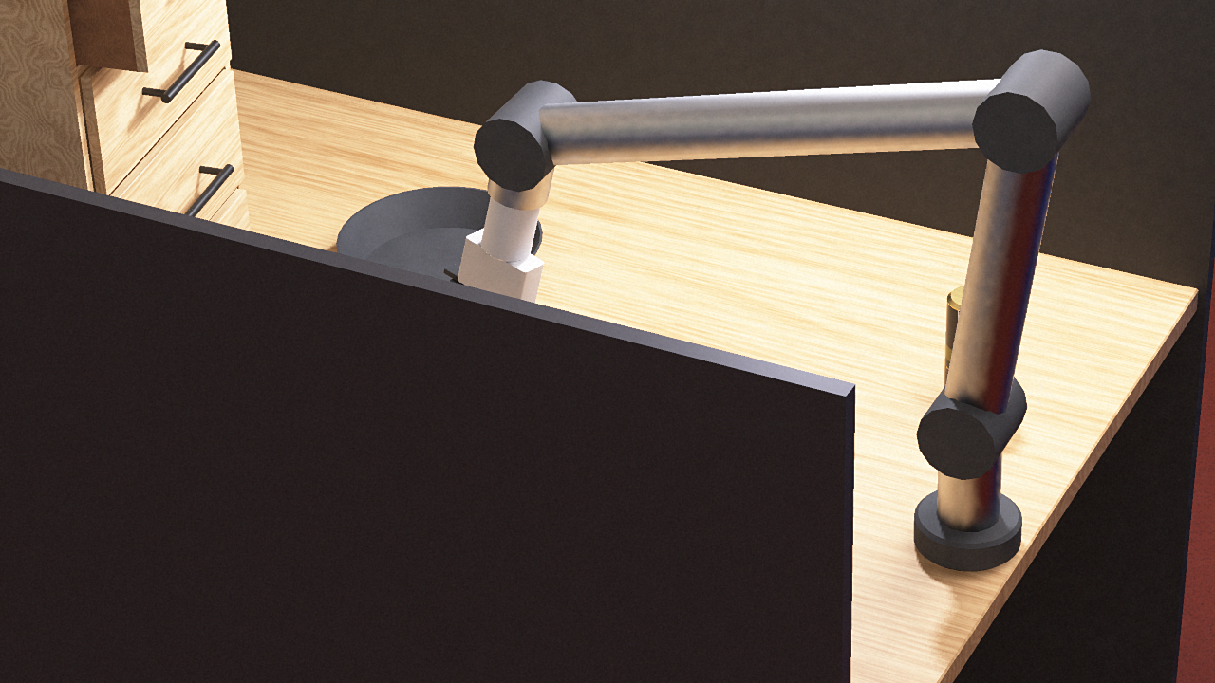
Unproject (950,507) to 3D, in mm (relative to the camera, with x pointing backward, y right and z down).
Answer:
(-3067, 342, 165)

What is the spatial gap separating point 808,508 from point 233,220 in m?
1.106

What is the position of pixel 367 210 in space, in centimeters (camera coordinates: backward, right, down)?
(-363.4, -28.3, -15.5)

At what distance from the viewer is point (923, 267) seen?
11.709ft

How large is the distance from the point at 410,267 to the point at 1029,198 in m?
0.972

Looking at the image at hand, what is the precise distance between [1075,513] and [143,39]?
53.75 inches

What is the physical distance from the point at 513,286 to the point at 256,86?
908 millimetres

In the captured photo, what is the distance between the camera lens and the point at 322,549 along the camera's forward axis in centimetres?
285.6

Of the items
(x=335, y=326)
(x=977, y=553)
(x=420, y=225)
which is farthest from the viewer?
(x=420, y=225)

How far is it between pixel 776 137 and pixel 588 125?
0.218m

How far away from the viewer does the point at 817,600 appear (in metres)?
2.598

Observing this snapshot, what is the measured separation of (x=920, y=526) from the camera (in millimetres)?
3089

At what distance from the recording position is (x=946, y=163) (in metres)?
3.585

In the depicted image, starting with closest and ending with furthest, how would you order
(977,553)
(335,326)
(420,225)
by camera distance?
(335,326)
(977,553)
(420,225)

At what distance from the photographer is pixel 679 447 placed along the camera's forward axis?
258.4 cm

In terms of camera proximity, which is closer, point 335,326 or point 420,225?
point 335,326

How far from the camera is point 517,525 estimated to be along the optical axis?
2720mm

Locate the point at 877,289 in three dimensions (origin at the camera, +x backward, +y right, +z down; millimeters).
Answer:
(-3530, 310, -59)

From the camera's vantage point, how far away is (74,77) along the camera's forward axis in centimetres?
304.7

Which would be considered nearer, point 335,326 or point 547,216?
point 335,326

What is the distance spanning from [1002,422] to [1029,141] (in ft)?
1.100

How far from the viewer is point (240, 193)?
3.462 metres
